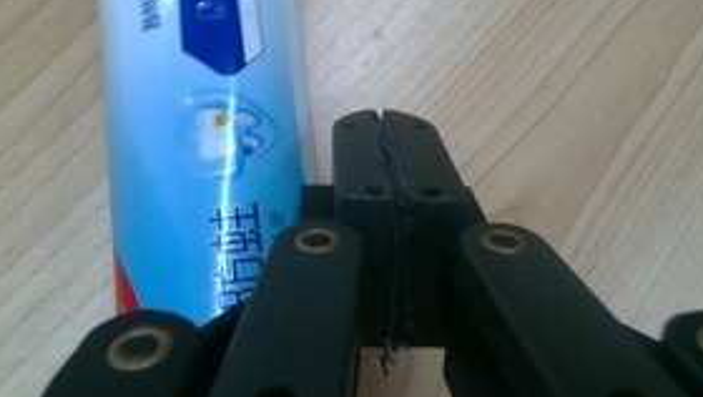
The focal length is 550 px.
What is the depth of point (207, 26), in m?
0.100
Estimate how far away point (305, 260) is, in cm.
7.2
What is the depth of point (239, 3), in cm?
10.3
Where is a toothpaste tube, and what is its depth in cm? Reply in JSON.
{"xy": [209, 121], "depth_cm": 9.7}
